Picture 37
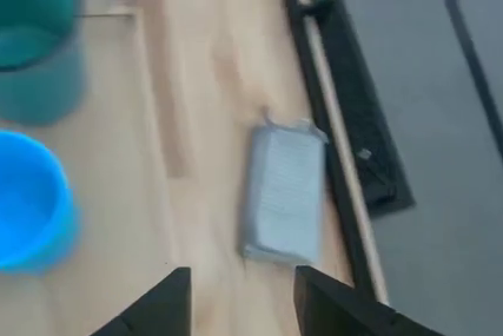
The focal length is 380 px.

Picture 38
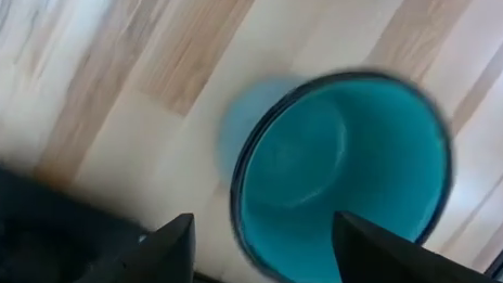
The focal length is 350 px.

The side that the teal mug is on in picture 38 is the right.
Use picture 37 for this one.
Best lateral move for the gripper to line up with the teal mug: left.
